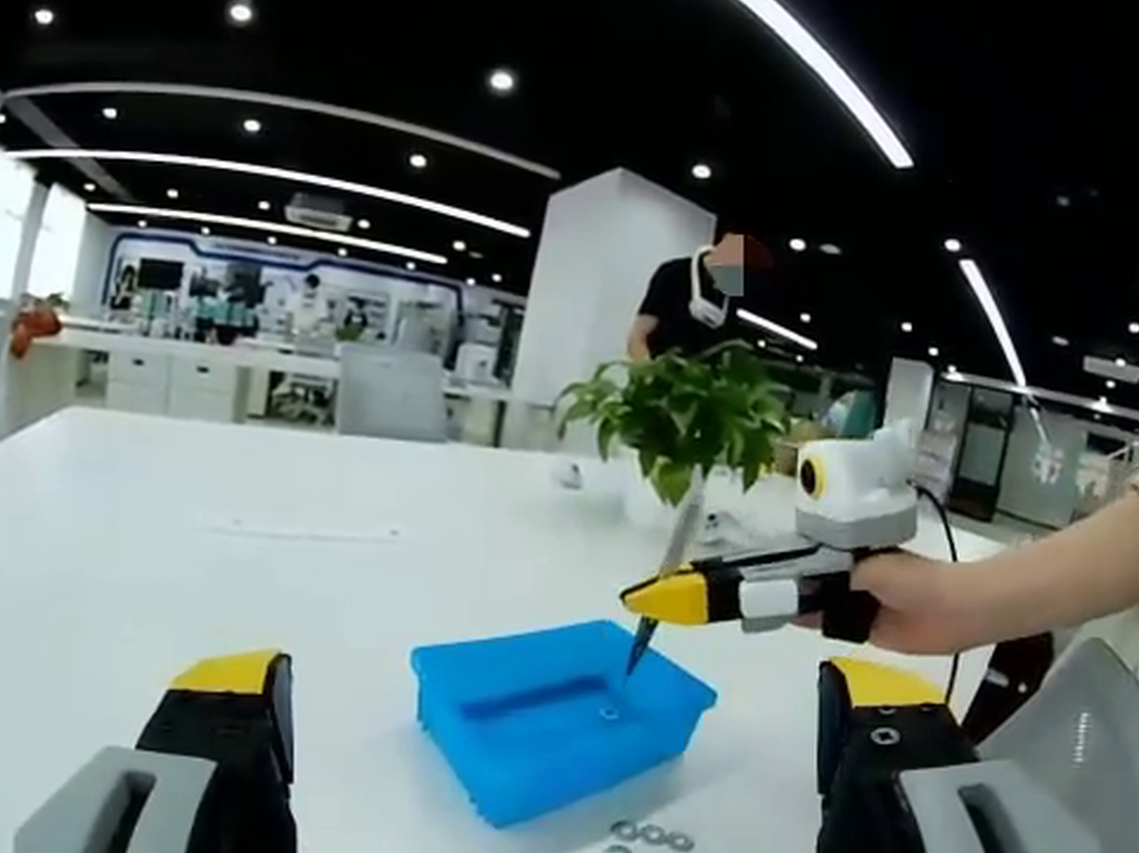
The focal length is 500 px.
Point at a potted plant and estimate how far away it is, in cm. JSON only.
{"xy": [692, 413], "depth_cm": 71.1}
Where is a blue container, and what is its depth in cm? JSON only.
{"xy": [536, 721], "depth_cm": 29.9}
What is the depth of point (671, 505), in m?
0.76
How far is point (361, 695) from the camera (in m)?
0.29
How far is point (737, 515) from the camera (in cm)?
102.9
